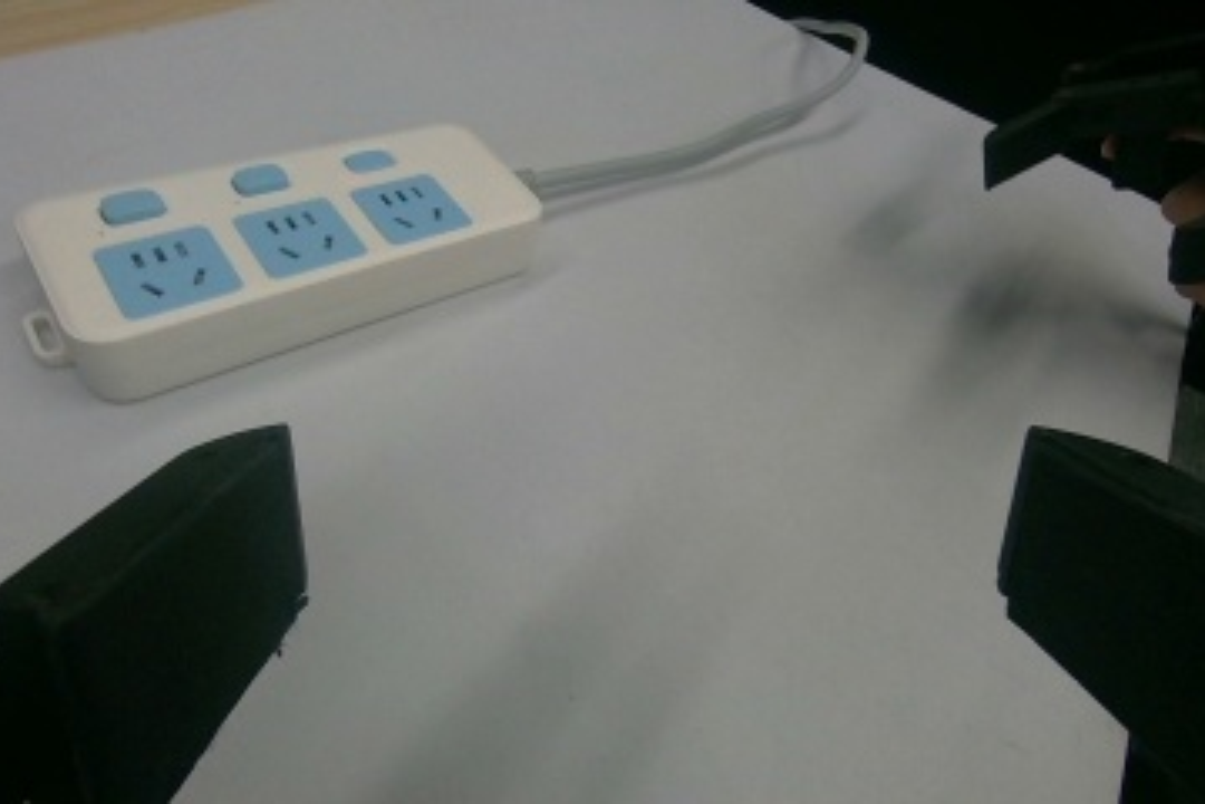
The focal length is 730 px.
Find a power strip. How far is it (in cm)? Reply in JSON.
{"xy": [209, 266], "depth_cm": 22.7}
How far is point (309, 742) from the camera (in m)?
0.177
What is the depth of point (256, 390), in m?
0.237
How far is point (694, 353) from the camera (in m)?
0.294
